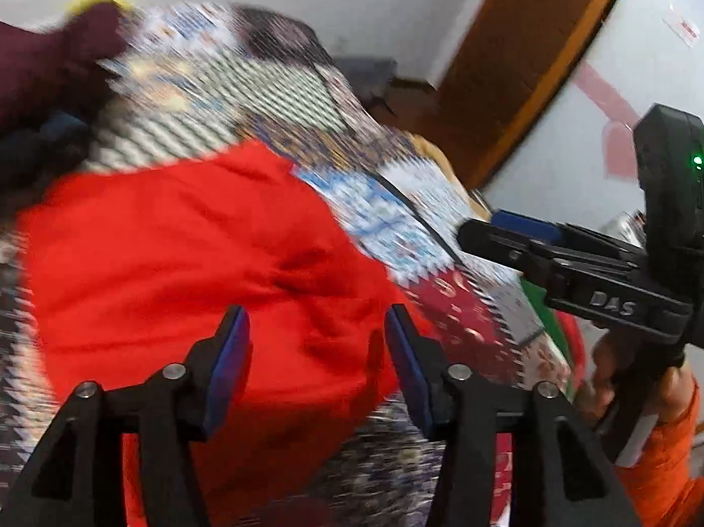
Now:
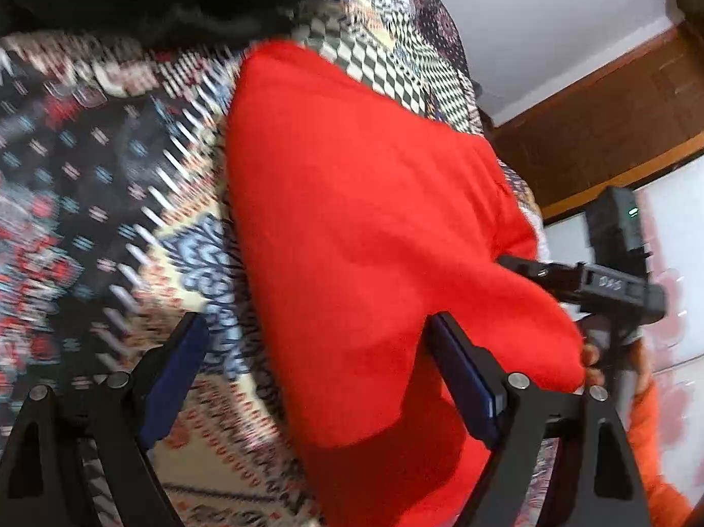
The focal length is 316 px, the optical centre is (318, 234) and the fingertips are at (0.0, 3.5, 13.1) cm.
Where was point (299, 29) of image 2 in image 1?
[90, 147]
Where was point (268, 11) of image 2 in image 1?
[52, 162]
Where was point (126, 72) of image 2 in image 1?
[3, 244]
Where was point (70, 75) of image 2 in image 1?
out of view
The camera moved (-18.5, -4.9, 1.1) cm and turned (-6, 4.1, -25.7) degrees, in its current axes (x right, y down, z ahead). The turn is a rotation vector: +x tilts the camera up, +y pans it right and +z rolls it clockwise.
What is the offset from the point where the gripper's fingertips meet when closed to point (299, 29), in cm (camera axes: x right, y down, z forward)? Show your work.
Same point in image 1: (90, 147)
Lens distortion: too large to triangulate
Estimated depth ≈ 24.2 cm
Right of the camera ≈ -1.7 cm
Down from the camera ≈ -18.6 cm
Offset = (right, down, depth) − fingertips = (-1.7, -18.6, 24.2) − (0.0, 3.5, 13.1) = (-1.7, -22.1, 11.1) cm
Between the fingers? no
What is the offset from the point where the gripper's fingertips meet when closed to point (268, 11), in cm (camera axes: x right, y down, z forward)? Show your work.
Same point in image 1: (52, 162)
Lens distortion: too large to triangulate
Estimated depth ≈ 18.0 cm
Right of the camera ≈ -3.5 cm
Down from the camera ≈ -15.8 cm
Offset = (right, down, depth) − fingertips = (-3.5, -15.8, 18.0) − (0.0, 3.5, 13.1) = (-3.5, -19.3, 4.9) cm
Between the fingers? no
